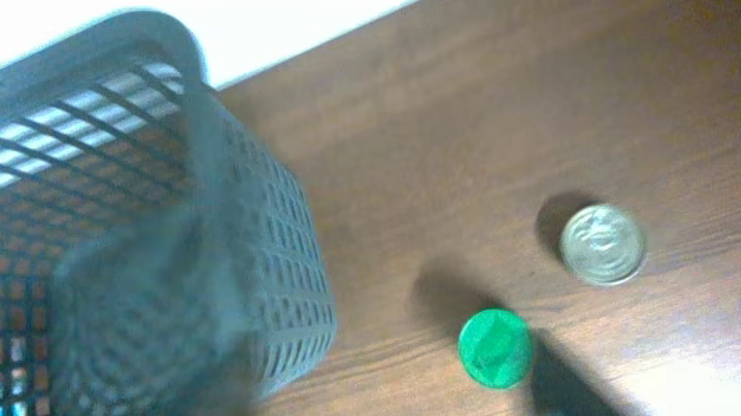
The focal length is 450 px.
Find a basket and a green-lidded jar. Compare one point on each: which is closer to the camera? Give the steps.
Basket: at (145, 294), depth ~ 54.3 cm
Green-lidded jar: at (493, 339), depth ~ 38.6 cm
Depths: 38.6 < 54.3
Answer: green-lidded jar
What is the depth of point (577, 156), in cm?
49.0
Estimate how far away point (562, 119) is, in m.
0.504
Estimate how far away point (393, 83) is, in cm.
56.4
